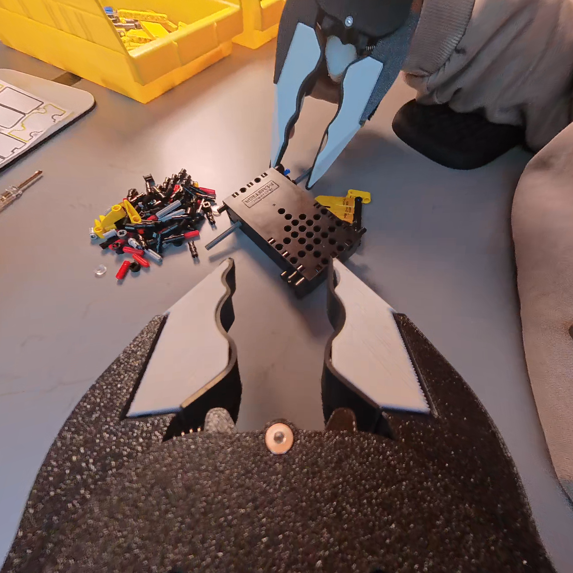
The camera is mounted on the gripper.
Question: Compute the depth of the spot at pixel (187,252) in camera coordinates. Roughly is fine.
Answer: 20 cm

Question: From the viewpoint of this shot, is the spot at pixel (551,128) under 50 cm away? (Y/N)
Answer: Y

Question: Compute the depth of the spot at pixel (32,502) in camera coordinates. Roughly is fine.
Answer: 12 cm

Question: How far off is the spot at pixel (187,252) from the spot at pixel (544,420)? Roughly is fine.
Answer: 28 cm

